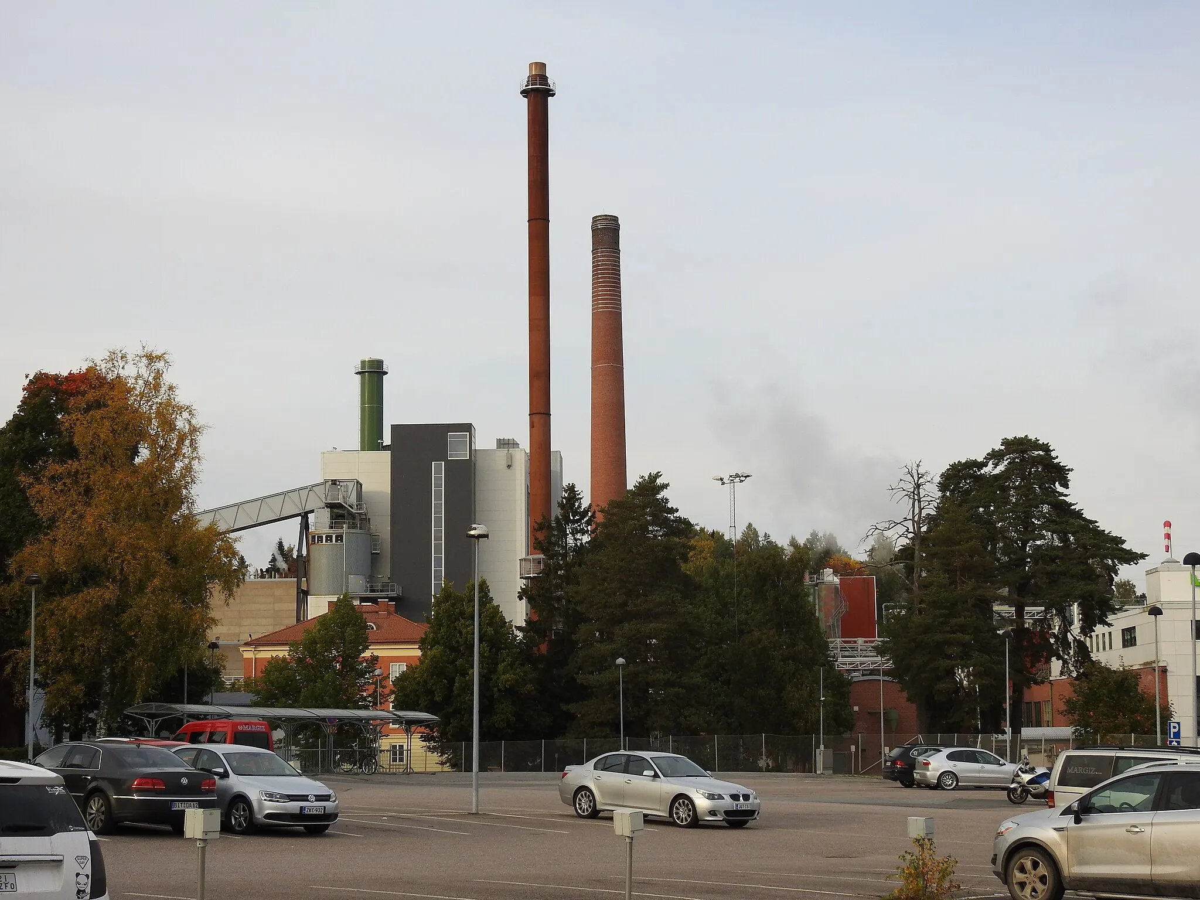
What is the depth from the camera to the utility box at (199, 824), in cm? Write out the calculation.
Opposite edges: (183, 824), (220, 824)
Physical size across the line of sight ≈ 33.7 cm
Size in pixels = 220 - 183 = 37 px
Focal length ≈ 1480 px
Distance = focal length × physical size / size in pixels = 1480 × 33.7 / 37 = 1348.0 cm
